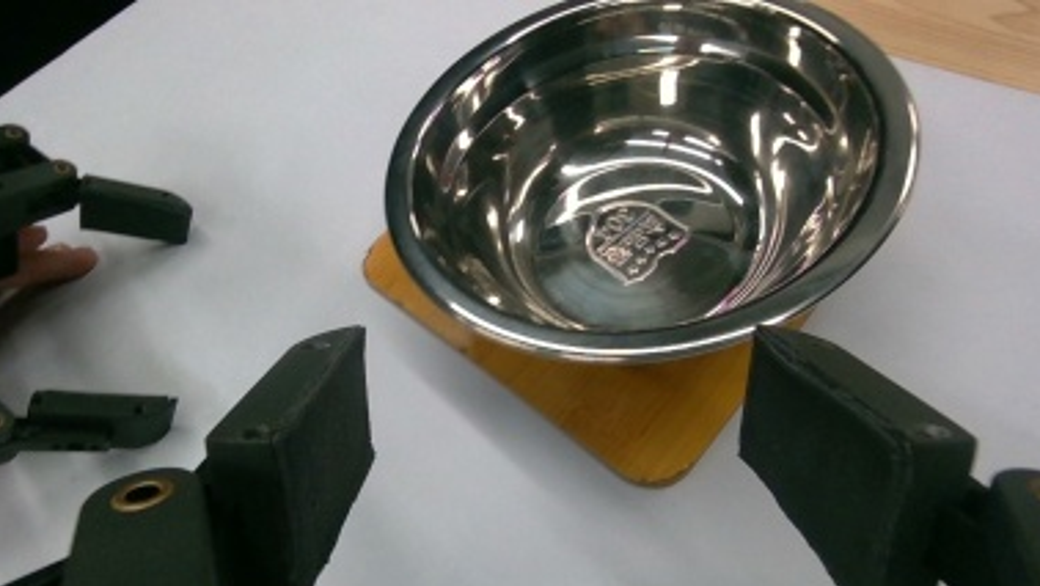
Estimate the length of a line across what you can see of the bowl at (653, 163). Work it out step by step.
Real span ≈ 13.2 cm
Opposite edges: (386, 181), (912, 181)
Span in the image = 912 - 386 = 526 px
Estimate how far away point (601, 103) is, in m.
0.205
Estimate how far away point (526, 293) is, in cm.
19.4
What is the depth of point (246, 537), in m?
0.069
